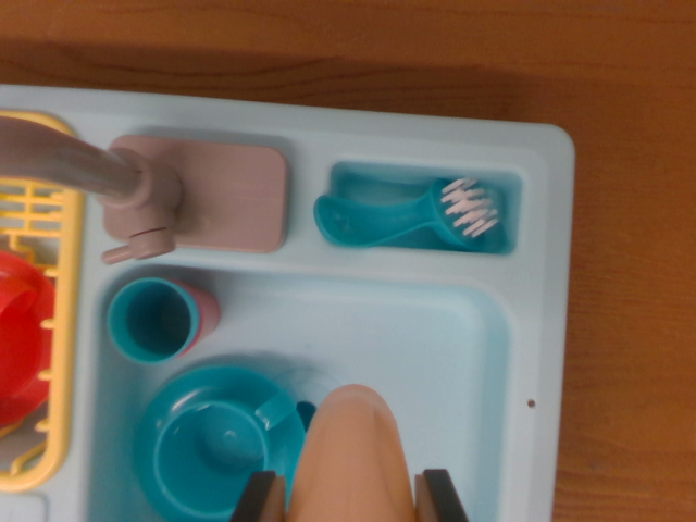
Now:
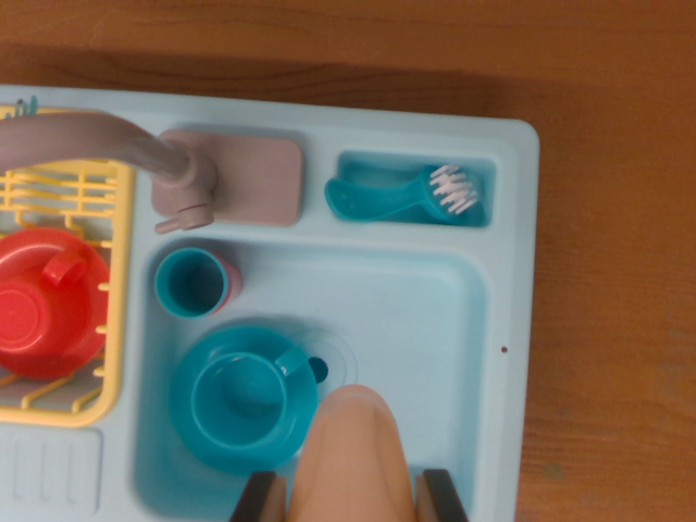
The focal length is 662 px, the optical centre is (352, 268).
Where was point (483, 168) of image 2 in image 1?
[505, 181]
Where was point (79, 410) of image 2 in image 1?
[20, 471]
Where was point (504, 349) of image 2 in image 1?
[530, 403]
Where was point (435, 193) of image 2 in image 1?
[448, 212]
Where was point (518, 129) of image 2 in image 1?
[548, 135]
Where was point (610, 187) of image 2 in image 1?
[650, 203]
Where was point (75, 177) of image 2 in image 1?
[22, 191]
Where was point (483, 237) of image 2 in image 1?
[505, 266]
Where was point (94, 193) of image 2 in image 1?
[42, 209]
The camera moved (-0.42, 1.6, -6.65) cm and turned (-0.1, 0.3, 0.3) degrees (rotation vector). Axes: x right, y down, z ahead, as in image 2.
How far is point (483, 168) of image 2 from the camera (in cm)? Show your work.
Match in image 1: (505, 181)
Lens distortion: small
With the camera's turn undone = (505, 181) rotated by (0.1, -0.3, -0.3) degrees = (501, 179)
Shift in x = 501 - 483 = 18 px
Pixels from centre = 501 - 352 = 149 px
Depth = (focal length · move right - pixels from centre · move ahead) / shift = (662 · (-0.42) - 149 · (-6.65)) / 18 = (-278.04 - (-990.85)) / 18 = 712.81 / 18 = 39.6 cm
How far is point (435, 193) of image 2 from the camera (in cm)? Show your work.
Match in image 1: (448, 212)
Lens distortion: small
With the camera's turn undone = (448, 212) rotated by (0.1, -0.3, -0.3) degrees = (444, 210)
Shift in y = 210 - 193 = 17 px
Pixels from centre = 210 - 268 = -58 px
Depth = (focal length · move down - pixels from centre · move ahead) / shift = (662 · 1.6 - (-58) · (-6.65)) / 17 = (1059.2 - 385.7) / 17 = 673.5 / 17 = 39.6 cm
